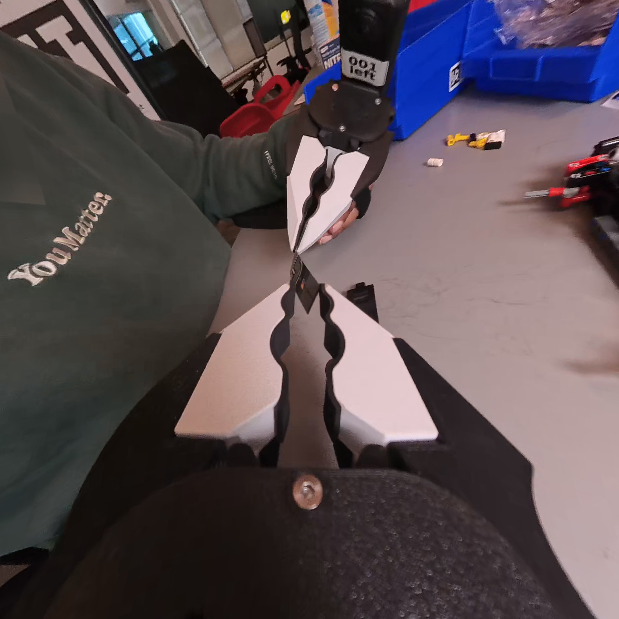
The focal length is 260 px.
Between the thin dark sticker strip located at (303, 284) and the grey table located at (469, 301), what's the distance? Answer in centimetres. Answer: 13.1 cm
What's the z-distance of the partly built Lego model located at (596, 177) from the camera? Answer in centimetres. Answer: 18.7 cm
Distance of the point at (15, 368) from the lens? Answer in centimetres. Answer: 18.0 cm
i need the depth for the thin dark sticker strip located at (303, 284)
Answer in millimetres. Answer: 146 mm
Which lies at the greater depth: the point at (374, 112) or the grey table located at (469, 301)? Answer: the point at (374, 112)
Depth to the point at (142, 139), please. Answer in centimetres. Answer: 33.6 cm
